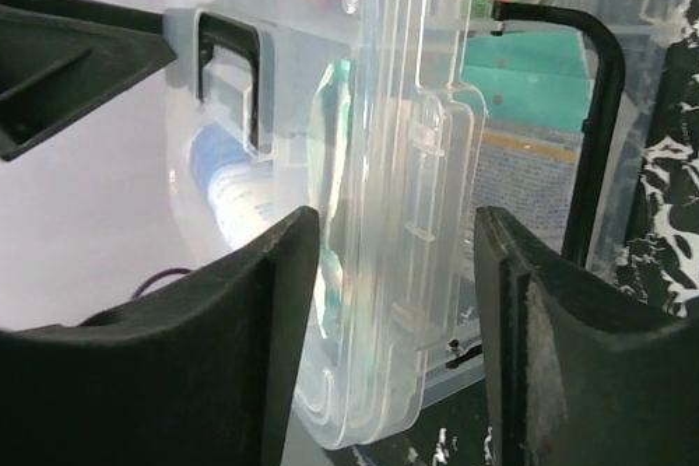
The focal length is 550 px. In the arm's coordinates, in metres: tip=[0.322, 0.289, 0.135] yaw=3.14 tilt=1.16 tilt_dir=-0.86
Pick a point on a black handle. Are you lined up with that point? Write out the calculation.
Black handle: at (600, 121)
Spot straight below the gripper: (396, 215)
Gap right in the picture ≈ 0.025 m
Gap up in the picture ≈ 0.025 m
Picture right, in the arm's axes = (cos(yaw), sin(yaw)) = (cos(3.14), sin(3.14)) = (-1.000, 0.002)
Picture up, in the arm's axes = (-sin(yaw), cos(yaw)) = (-0.002, -1.000)
Move = gap right · picture right + gap up · picture up = 0.025 · (-1.000, 0.002) + 0.025 · (-0.002, -1.000) = (-0.025, -0.025) m
New position = tip + move = (0.322, 0.289) + (-0.025, -0.025) = (0.297, 0.264) m
Length of the move = √((-0.025)² + (-0.025)²) = 0.035 m
Lined up (within 0.02 m)? 0.035 ≥ 0.02, so no
